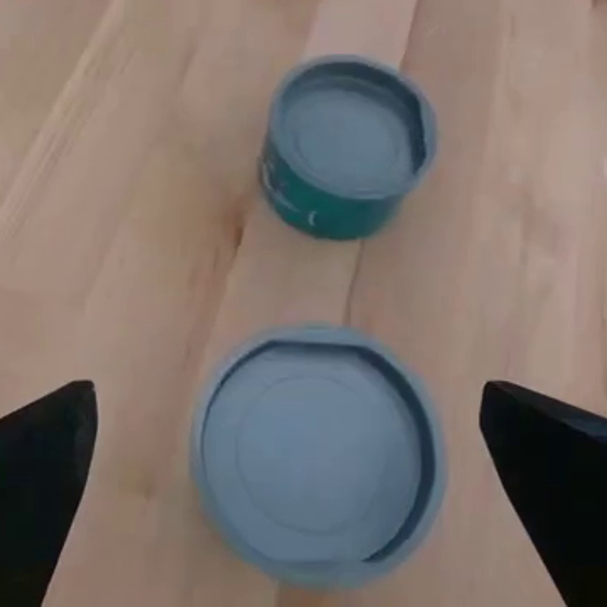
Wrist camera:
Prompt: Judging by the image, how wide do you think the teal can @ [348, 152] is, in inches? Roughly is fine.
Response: 2 inches

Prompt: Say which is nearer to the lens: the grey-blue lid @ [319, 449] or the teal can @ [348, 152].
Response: The grey-blue lid

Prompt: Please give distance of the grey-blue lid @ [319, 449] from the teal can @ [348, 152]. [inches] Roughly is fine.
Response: 5 inches

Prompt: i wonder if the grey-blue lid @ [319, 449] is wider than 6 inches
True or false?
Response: False

